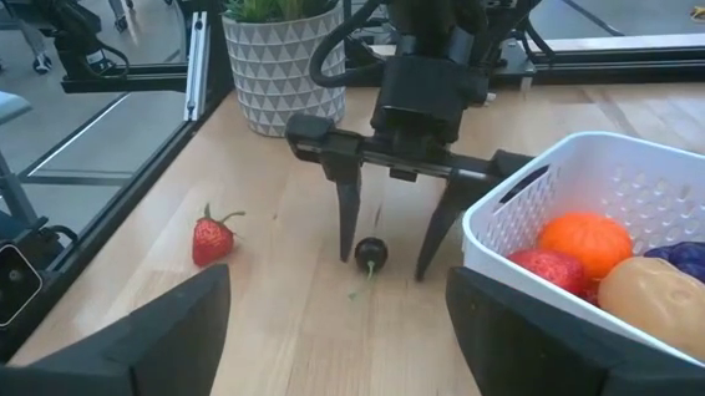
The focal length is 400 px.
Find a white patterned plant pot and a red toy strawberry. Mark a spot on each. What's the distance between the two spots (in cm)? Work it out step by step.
White patterned plant pot: at (272, 47), depth ~ 40.8 cm
Red toy strawberry: at (213, 235), depth ~ 30.7 cm
Difference in the image plane ~ 19.0 cm
Depth difference = 40.8 - 30.7 = 10.1 cm
Total distance = sqrt(difference in the image plane**2 + depth difference**2) = sqrt(19.0**2 + 10.1**2) = 21.5 cm
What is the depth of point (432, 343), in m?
0.247
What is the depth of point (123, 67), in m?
0.677
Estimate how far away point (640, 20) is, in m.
3.174
